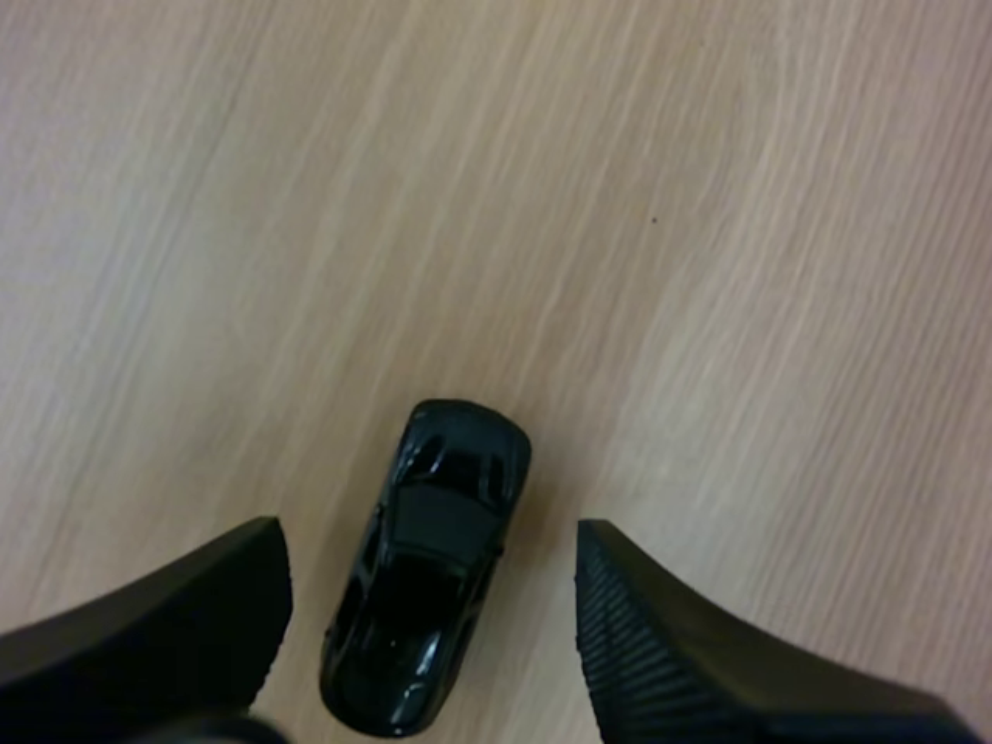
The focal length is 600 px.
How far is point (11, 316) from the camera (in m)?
0.131
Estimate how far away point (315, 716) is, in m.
0.137
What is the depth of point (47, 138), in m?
0.131
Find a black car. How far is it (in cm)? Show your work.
Location: (427, 595)
Edge pixels: (361, 546), (485, 594)
Size in pixels = sqrt((485 - 361)^2 + (594 - 546)^2) = 133 px
Real size: about 2.7 cm
Depth = focal length * real size / size in pixels = 600 * 2.7 / 133 = 12.2 cm
